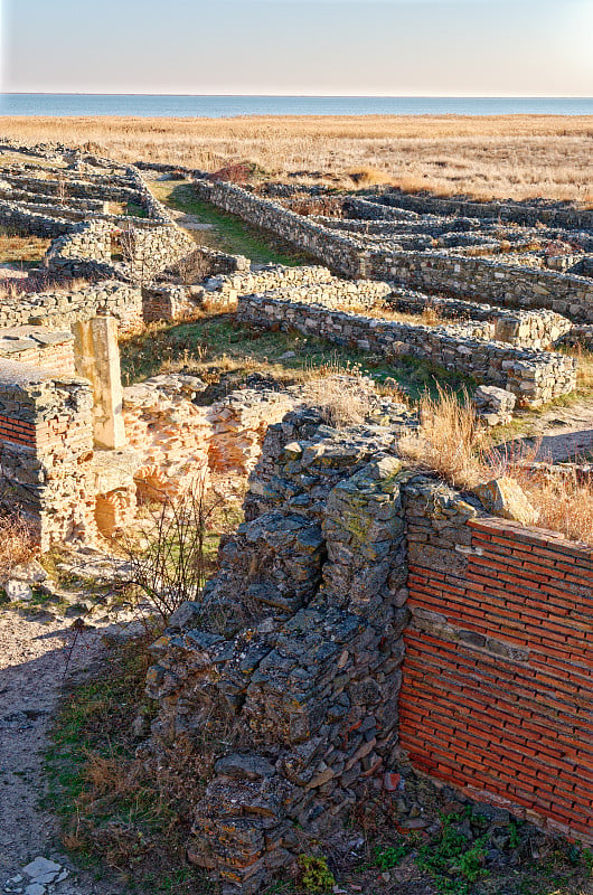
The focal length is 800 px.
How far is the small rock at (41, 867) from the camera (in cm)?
533.6
